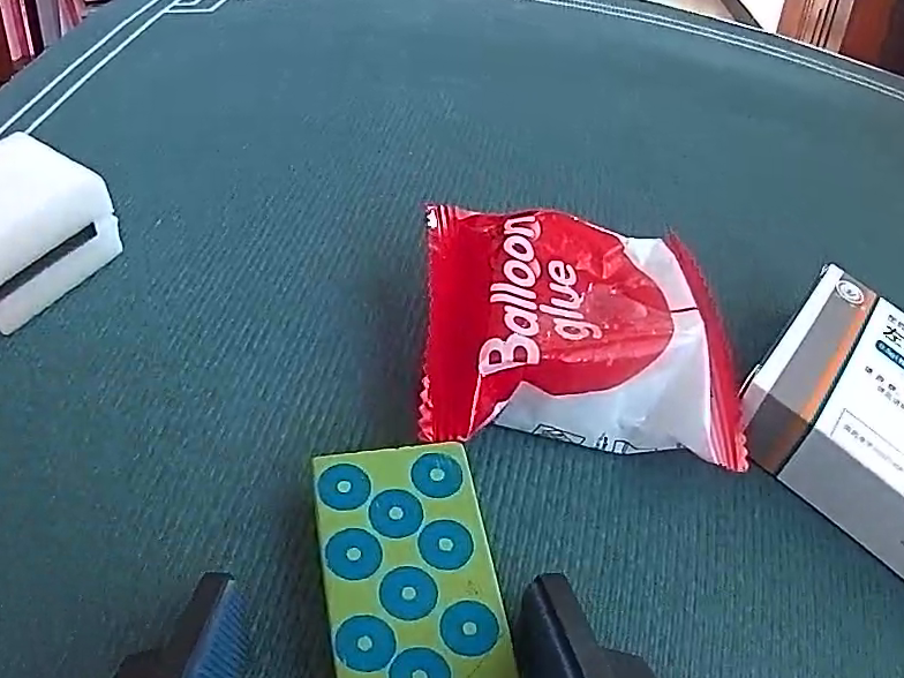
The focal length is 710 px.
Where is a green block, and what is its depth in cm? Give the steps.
Pixel: (427, 676)
Edges: (330, 625), (500, 601)
Span in pixels = sqrt((500 - 330)**2 + (625 - 601)**2) = 172 px
Actual span ~ 2.8 cm
Distance from the camera = focal length * actual span / span in pixels = 710 * 2.8 / 172 = 11.6 cm
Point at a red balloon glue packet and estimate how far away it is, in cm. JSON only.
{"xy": [580, 332], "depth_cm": 13.9}
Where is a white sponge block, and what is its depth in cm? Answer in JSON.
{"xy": [16, 223], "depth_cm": 15.9}
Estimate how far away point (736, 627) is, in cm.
12.7
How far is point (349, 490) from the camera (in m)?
0.128
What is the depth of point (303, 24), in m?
0.296
